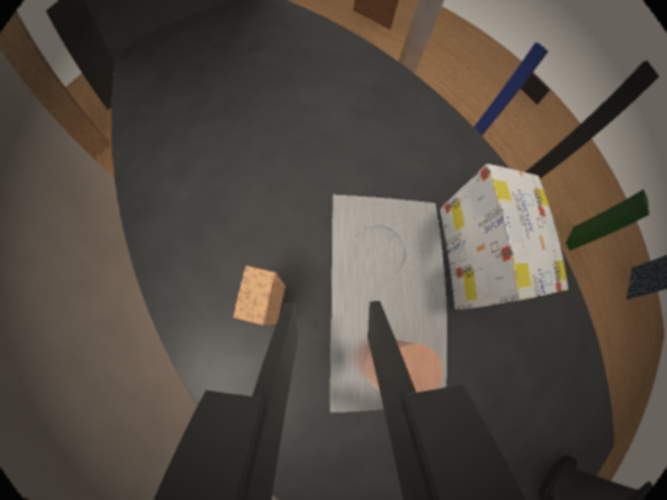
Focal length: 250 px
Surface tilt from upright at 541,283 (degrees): 90
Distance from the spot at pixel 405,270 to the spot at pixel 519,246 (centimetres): 10.6
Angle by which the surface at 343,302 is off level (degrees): 0
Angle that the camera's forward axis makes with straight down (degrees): 17
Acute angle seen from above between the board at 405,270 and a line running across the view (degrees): 89
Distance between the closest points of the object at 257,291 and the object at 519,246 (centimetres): 17.0
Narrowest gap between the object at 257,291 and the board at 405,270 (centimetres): 4.2
